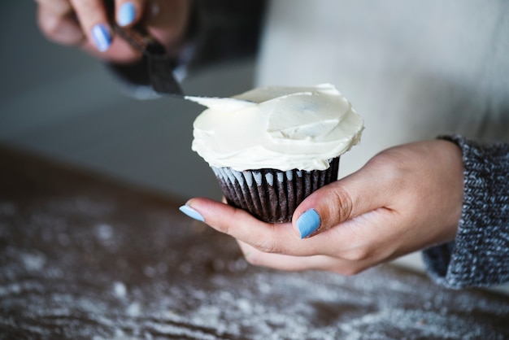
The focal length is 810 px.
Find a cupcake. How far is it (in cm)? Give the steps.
Pixel: (276, 144)
Edge pixels: (206, 160), (362, 124)
Apparent size = √((362 − 206)² + (160 − 124)²) = 160 px
Real size ≈ 7.0 cm
Depth = focal length × real size ÷ apparent size = 810 × 7.0 ÷ 160 = 35.4 cm
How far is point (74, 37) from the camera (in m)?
0.517
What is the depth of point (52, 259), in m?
0.482
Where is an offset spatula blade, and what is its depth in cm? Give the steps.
Pixel: (163, 75)
Edge pixels: (149, 52), (176, 95)
Apparent size = √((176 − 149)² + (95 − 52)²) = 51 px
Real size ≈ 2.6 cm
Depth = focal length × real size ÷ apparent size = 810 × 2.6 ÷ 51 = 41.3 cm
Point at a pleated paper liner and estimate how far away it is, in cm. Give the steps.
Pixel: (272, 189)
Edge pixels: (224, 193), (336, 178)
Apparent size = √((336 − 224)² + (193 − 178)²) = 113 px
Real size ≈ 5.1 cm
Depth = focal length × real size ÷ apparent size = 810 × 5.1 ÷ 113 = 36.6 cm
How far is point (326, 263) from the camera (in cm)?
40.5
